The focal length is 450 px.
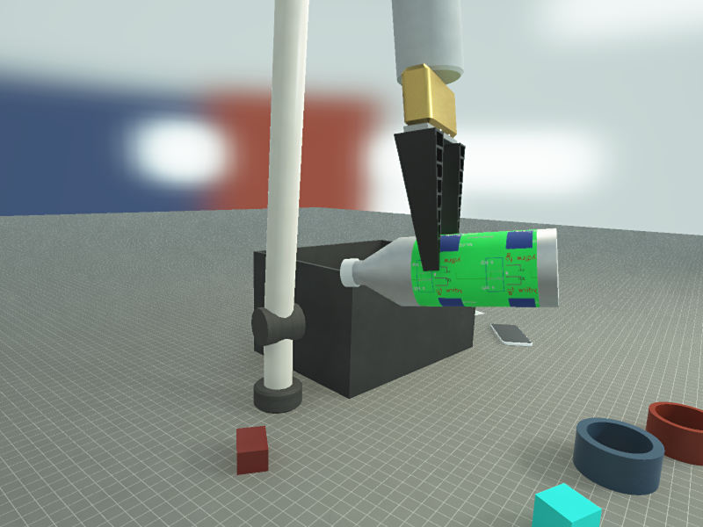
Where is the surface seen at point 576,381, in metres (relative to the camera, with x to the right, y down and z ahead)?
(0.439, 0.230, 0.881)

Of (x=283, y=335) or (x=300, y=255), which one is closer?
(x=283, y=335)

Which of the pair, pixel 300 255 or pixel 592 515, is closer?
pixel 592 515

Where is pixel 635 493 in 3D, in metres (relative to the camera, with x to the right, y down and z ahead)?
(0.348, 0.281, 0.554)

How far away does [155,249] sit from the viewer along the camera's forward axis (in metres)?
2.388

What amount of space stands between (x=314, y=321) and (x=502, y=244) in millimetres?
494

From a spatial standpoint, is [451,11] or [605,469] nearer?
[451,11]

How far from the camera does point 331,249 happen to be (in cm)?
109.8

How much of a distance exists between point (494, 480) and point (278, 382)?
347 millimetres

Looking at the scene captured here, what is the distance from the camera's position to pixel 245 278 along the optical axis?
1721 millimetres

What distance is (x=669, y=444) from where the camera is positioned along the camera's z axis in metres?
0.635

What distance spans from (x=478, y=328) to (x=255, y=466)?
782mm

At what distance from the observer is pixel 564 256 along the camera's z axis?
100.70 inches

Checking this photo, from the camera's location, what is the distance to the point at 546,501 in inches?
18.59

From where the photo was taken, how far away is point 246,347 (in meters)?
1.009

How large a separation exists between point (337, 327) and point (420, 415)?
19.9 centimetres

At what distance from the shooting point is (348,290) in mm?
754

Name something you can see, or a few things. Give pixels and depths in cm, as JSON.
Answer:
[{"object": "block", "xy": [251, 450], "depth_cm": 57.1}, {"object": "phone", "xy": [510, 335], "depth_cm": 112.5}, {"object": "bottle", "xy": [465, 270], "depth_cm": 39.9}]
